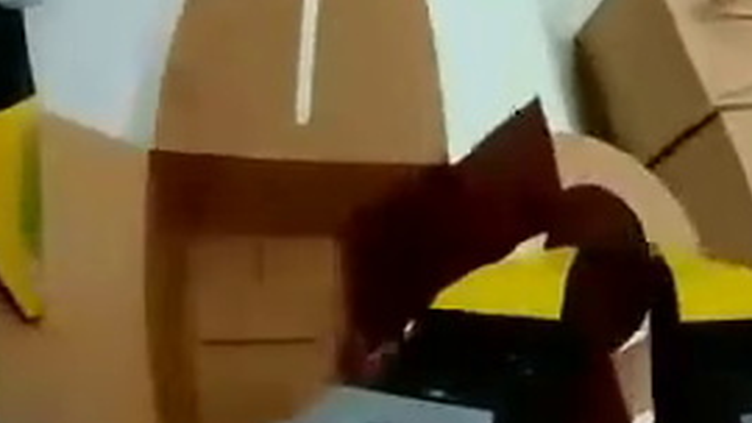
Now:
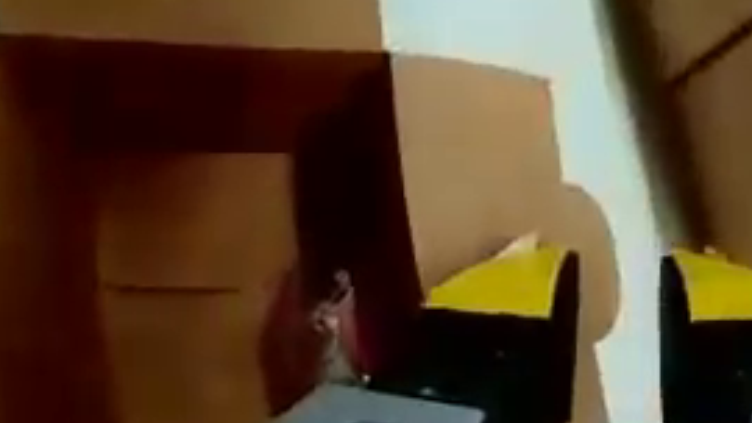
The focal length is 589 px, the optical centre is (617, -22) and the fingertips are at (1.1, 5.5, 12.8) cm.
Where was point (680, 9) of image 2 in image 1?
[639, 121]
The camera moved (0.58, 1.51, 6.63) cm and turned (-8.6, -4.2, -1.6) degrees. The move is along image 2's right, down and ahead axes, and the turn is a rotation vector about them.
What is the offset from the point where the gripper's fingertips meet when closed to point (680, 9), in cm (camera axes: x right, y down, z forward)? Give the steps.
Same point in image 1: (639, 121)
Lens distortion: too large to triangulate
Estimated depth ≈ 22.5 cm
Right of the camera = (x - centre x) × depth / focal length = (680 - 617) × 22.5 / 589 = 2.4 cm
Down from the camera = (y - centre y) × depth / focal length = (9 - (-22)) × 22.5 / 589 = 1.2 cm
Offset = (right, down, depth) - fingertips = (2.4, 1.2, 22.5) - (1.1, 5.5, 12.8) = (1.3, -4.3, 9.7) cm
Would the fingertips close on that exact spot? no
